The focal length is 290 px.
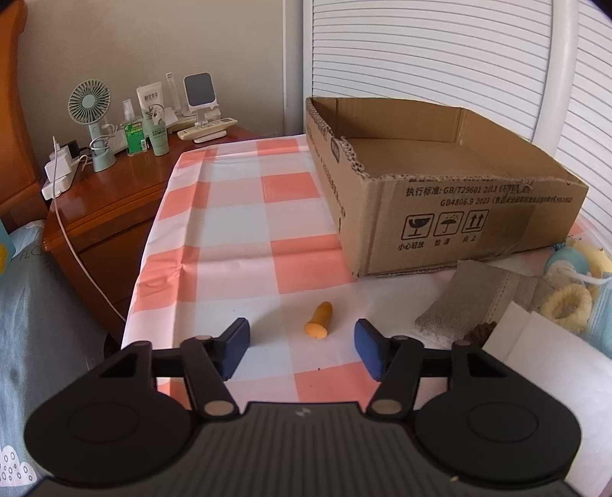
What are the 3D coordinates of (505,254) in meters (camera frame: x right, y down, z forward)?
(0.176, -0.003, 0.202)

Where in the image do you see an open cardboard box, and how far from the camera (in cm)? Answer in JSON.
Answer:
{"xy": [451, 213], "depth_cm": 16.3}

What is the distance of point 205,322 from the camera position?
0.553 ft

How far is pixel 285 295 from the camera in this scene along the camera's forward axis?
187 mm

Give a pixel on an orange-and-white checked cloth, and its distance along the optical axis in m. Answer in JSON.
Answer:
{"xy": [237, 229], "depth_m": 0.236}

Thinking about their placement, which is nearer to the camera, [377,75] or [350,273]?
[350,273]

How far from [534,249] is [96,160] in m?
0.76

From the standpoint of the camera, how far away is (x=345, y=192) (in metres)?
0.18

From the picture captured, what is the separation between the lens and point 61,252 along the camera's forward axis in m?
0.35

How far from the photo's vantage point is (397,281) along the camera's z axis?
19.5cm

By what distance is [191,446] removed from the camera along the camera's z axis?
0.148ft

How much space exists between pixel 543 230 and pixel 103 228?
1.934ft

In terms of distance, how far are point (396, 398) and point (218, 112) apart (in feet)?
2.49

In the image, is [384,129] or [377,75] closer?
[384,129]

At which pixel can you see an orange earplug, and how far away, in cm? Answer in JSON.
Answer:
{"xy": [319, 325], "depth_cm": 15.8}

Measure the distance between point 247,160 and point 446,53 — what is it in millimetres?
505

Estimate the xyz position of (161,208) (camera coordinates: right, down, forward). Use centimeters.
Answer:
(-15.0, -5.2, 27.7)

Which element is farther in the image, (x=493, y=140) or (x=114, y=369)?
(x=493, y=140)

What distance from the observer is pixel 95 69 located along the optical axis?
0.48 m

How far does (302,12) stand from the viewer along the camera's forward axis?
2.245 feet
